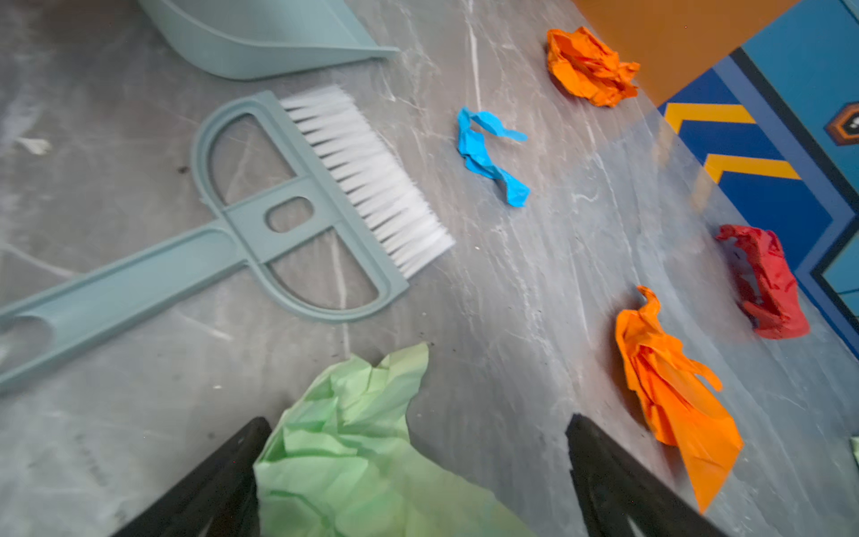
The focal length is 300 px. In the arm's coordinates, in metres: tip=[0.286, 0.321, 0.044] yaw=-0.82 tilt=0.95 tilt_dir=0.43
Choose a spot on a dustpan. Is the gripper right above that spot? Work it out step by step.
Dustpan: pixel (311, 32)
Spot straight below the gripper: (394, 427)
Error right in the image ≈ -0.053 m
Error up in the image ≈ 0.191 m
Image right, in the arm's axes = (cos(yaw), sin(yaw)) = (cos(-0.82), sin(-0.82)) = (0.682, -0.731)
Image up, in the arm's axes = (-sin(yaw), cos(yaw)) = (0.731, 0.682)
Move = error right · image right + error up · image up = -0.053 · (0.682, -0.731) + 0.191 · (0.731, 0.682) = (0.103, 0.169) m
Target = tip + move = (0.286, 0.321) + (0.103, 0.169) = (0.389, 0.490) m
Distance to move = √(0.103² + 0.169²) = 0.198 m
Lined up (within 0.02 m)? 0.198 ≥ 0.02, so no
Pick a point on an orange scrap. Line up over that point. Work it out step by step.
Orange scrap: pixel (690, 422)
Spot straight below the gripper: (394, 427)
Error right in the image ≈ 0.194 m
Error up in the image ≈ -0.005 m
Image right, in the arm's axes = (cos(yaw), sin(yaw)) = (cos(-0.82), sin(-0.82)) = (0.682, -0.731)
Image up, in the arm's axes = (-sin(yaw), cos(yaw)) = (0.731, 0.682)
Move = error right · image right + error up · image up = 0.194 · (0.682, -0.731) + (-0.005) · (0.731, 0.682) = (0.129, -0.145) m
Target = tip + move = (0.286, 0.321) + (0.129, -0.145) = (0.415, 0.176) m
Distance to move = √(0.129² + (-0.145)²) = 0.194 m
Lined up to begin with (within 0.02 m)? 0.194 ≥ 0.02, so no
